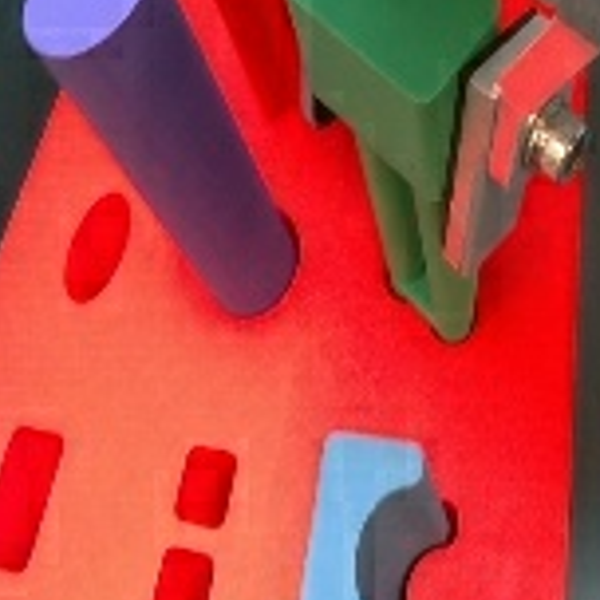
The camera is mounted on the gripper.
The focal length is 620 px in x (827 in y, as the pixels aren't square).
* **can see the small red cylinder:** No.
* **nearer to lens (the board at [104, 428] / pixel [534, 341]):** Pixel [534, 341].
* **deeper of pixel [234, 436] and pixel [503, 140]:** Pixel [234, 436].
* **d(pixel [499, 132], the cylinder at [179, 124]):** 91 mm.
